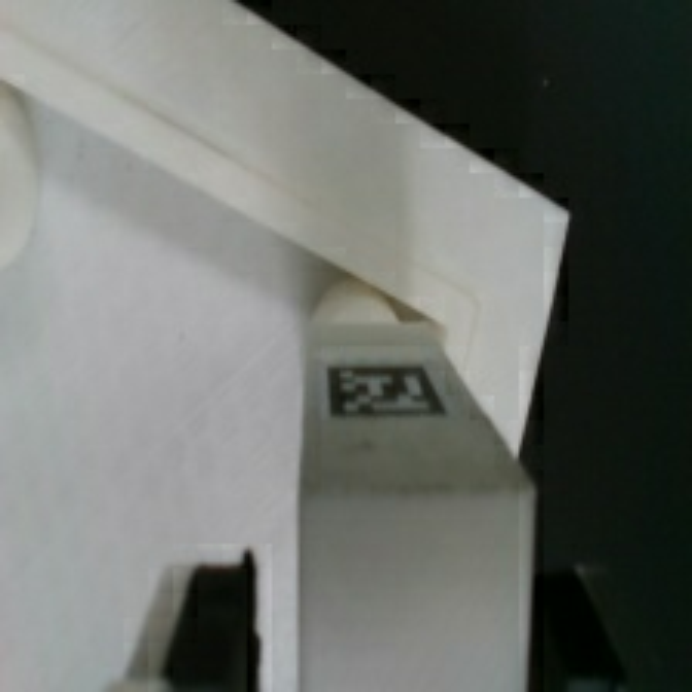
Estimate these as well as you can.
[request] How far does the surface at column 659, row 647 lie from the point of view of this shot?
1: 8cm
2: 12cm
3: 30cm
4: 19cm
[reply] 4
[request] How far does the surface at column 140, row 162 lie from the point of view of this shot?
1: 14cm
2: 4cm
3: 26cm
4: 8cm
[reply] 1
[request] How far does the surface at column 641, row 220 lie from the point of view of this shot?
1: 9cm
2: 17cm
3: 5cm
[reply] 2
